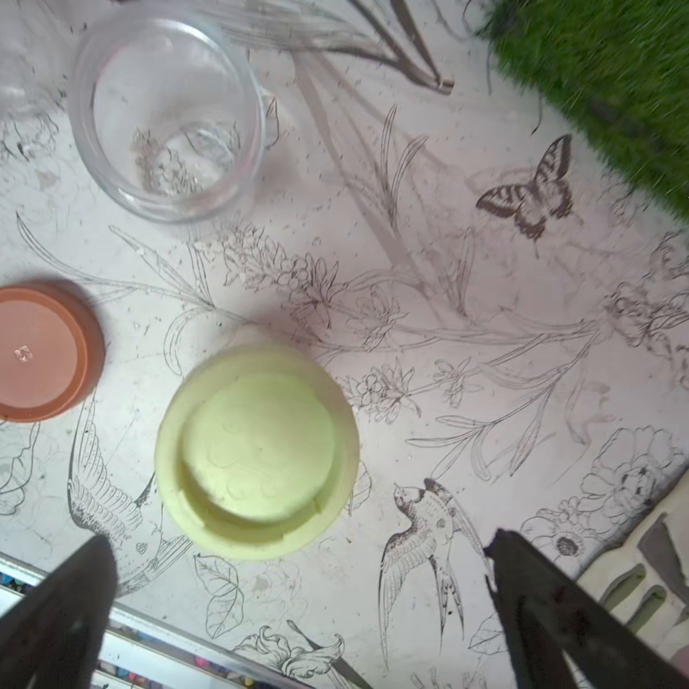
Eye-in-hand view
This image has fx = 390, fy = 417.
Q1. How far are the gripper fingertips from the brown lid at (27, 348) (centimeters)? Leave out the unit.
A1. 23.0

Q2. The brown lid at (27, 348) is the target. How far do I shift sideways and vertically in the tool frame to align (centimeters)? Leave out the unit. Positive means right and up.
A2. -17.3, -2.5

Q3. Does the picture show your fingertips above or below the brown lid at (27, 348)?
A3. below

